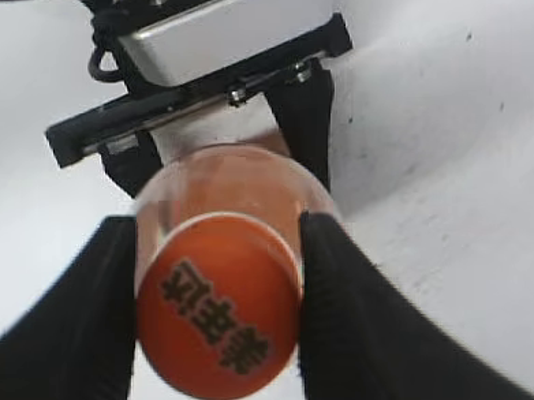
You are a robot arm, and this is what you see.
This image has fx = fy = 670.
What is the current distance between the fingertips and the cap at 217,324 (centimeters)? 1.5
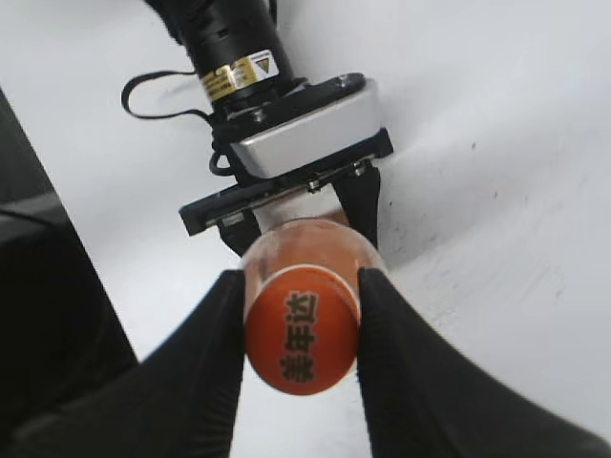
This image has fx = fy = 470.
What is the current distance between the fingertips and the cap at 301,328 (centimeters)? 1.2
